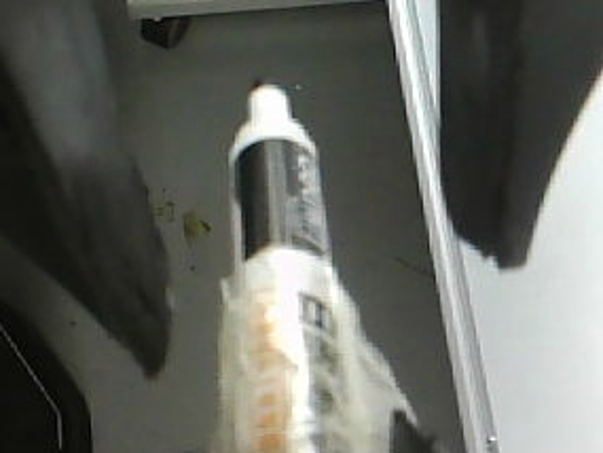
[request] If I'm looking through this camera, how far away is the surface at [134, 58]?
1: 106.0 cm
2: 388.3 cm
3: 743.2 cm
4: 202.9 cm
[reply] 1
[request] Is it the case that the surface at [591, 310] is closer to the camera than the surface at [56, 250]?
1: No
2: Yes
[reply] 1
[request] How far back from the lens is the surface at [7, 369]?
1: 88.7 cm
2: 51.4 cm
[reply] 1
